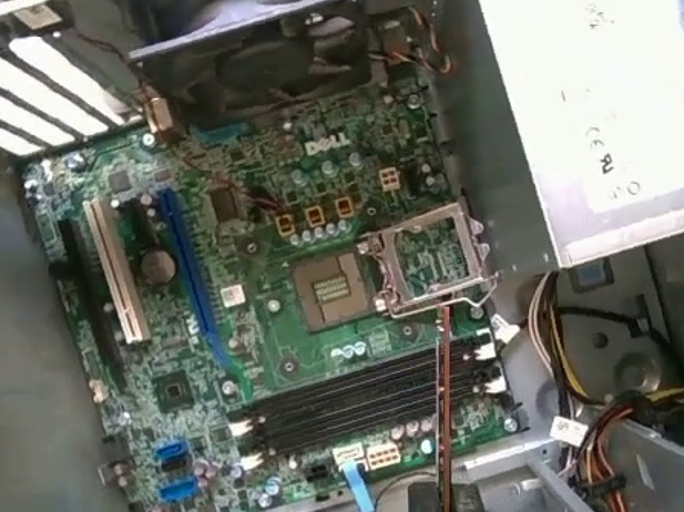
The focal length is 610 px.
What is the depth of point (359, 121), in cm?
36.3
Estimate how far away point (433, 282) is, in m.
0.37
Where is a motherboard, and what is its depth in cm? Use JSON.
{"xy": [252, 270], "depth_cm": 36.6}
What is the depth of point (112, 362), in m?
0.36
